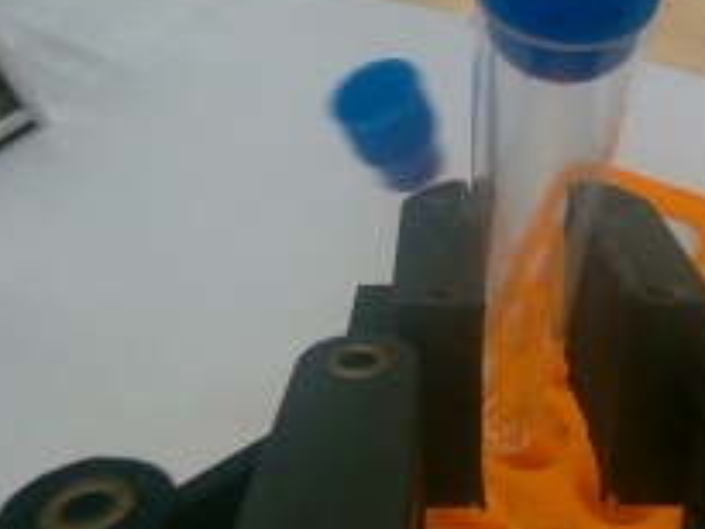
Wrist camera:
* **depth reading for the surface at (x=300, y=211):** 30 centimeters
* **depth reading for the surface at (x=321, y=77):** 37 centimeters
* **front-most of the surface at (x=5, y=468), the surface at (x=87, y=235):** The surface at (x=5, y=468)
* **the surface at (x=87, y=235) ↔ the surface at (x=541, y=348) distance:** 26 centimeters
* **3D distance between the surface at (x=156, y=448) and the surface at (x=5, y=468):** 5 centimeters
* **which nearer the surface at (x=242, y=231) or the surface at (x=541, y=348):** The surface at (x=541, y=348)
